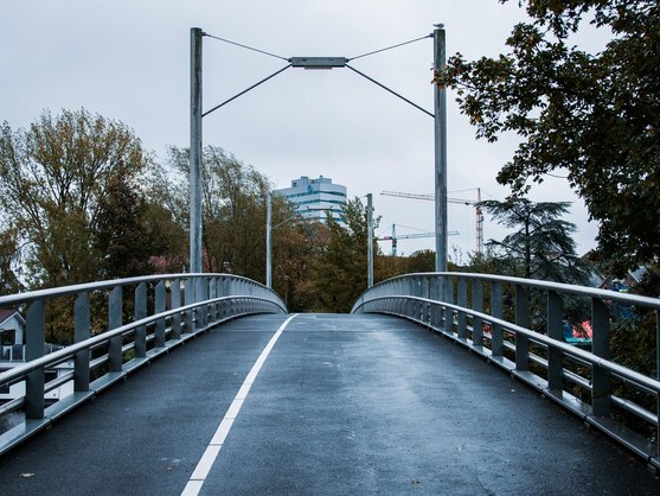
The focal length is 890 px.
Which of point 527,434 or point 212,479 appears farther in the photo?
point 527,434

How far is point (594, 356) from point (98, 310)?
179ft

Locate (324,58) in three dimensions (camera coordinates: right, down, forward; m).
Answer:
(-0.15, -4.69, 22.02)

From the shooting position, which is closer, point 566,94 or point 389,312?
point 566,94

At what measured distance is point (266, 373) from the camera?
464 inches

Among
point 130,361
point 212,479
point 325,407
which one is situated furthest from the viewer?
point 130,361

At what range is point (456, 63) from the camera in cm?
1718

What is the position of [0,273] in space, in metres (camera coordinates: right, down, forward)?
(-22.37, 1.73, 60.09)

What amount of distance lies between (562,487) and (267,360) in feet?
25.3

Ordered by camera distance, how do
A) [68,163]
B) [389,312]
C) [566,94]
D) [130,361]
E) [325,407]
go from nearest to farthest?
[325,407]
[130,361]
[566,94]
[389,312]
[68,163]

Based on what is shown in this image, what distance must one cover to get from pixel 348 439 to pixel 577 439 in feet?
6.29

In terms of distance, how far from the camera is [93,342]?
946 centimetres

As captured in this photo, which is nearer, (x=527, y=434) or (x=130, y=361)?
(x=527, y=434)

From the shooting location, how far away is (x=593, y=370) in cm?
780

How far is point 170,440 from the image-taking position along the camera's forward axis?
7.58m

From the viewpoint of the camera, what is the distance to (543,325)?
2509 cm

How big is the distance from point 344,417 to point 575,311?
54.9ft

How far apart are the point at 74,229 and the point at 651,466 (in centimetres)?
5625

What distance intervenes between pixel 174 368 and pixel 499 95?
8.57 m

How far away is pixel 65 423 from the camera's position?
833cm

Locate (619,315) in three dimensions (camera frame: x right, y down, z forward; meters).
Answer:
(4.19, 0.97, 12.90)

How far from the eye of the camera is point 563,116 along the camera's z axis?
1672 cm

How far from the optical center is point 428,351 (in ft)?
47.5
